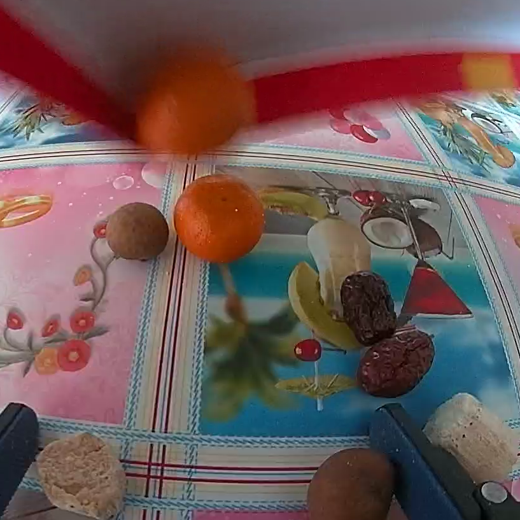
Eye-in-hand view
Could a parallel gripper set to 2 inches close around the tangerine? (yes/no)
yes
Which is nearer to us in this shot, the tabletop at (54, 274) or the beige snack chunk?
The beige snack chunk sits closer.
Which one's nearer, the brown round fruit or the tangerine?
It's the brown round fruit.
